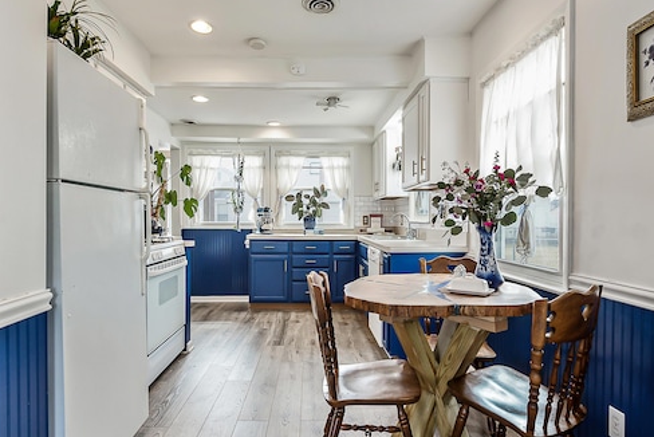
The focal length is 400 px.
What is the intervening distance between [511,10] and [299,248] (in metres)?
3.40

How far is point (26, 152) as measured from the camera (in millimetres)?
1231

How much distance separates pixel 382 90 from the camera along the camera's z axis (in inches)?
154

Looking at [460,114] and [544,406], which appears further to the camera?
[460,114]

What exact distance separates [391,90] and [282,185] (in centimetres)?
239

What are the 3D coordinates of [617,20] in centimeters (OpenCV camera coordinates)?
(113, -77, 159)

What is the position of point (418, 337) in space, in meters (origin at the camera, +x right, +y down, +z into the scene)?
(0.40, 0.51, 1.71)

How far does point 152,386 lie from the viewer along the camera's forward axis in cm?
260

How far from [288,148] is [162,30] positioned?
9.94 feet

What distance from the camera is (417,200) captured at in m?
4.64

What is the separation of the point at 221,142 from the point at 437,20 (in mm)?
3714

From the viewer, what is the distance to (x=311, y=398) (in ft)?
7.98

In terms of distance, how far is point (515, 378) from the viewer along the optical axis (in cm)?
164

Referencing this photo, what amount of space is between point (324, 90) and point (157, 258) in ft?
7.30

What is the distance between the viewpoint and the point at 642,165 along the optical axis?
1445 millimetres

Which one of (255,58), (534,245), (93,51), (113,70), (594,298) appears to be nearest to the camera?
(594,298)

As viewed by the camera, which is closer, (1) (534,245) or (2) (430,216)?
(1) (534,245)

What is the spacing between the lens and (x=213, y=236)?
5.62 m

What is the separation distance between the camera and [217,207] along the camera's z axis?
5.77m

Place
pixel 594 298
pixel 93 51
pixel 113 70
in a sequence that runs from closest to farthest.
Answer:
1. pixel 594 298
2. pixel 93 51
3. pixel 113 70

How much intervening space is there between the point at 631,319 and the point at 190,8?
2855 millimetres

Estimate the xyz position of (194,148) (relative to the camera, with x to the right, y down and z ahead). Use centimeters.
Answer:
(-189, -100, 569)
